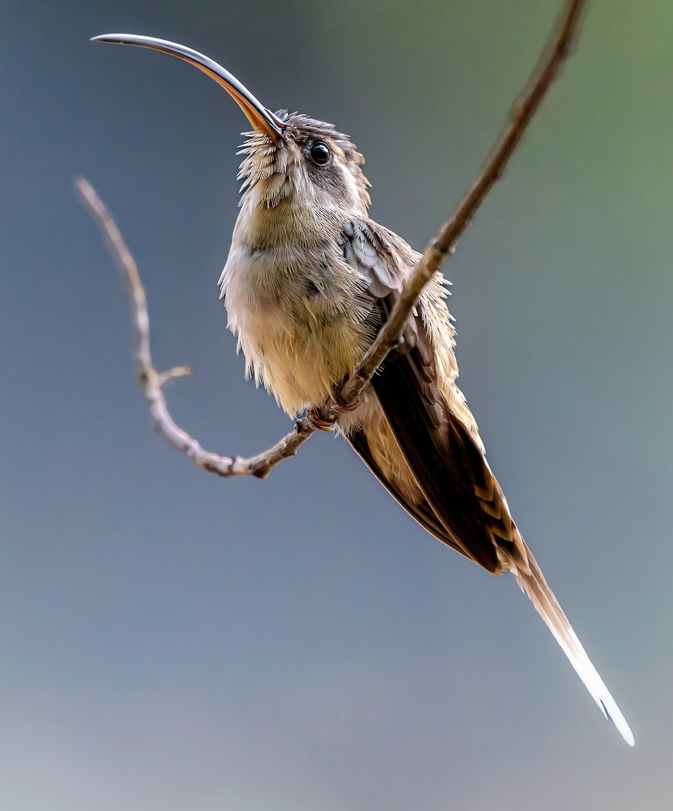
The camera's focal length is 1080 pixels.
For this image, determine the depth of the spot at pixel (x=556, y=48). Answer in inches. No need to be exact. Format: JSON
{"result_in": 5}
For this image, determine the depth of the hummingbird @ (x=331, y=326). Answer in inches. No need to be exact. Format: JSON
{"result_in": 7}
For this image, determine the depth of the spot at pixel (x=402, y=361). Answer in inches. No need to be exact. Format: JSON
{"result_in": 7}
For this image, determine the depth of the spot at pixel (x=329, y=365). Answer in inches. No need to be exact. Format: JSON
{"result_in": 7}
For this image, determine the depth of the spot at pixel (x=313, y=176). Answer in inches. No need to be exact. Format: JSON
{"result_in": 8}
